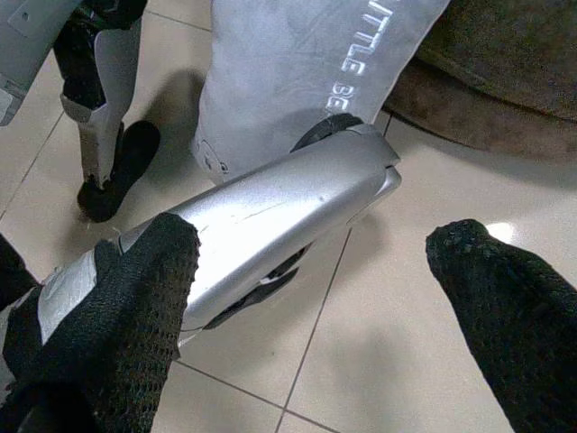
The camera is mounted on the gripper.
quick q: the spot at (462, 23) under 30 inches from the cam? Answer in JSON.
Answer:
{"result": true}
quick q: the spot at (292, 388) under 10 inches from the cam? Answer in JSON.
Answer:
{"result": false}
quick q: the spot at (131, 257) under 6 inches from the cam? Answer in JSON.
Answer:
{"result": true}
quick q: the spot at (480, 356) under 5 inches from the cam? Answer in JSON.
Answer:
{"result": true}
quick q: the spot at (225, 183) under 3 inches from the cam? Answer in JSON.
Answer:
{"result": false}
quick q: the spot at (74, 320) under 5 inches from the cam? Answer in JSON.
Answer:
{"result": true}
Find the distance between the spot at (297, 79) and the camera. (in inches) Answer in JSON.
Answer:
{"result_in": 13.8}
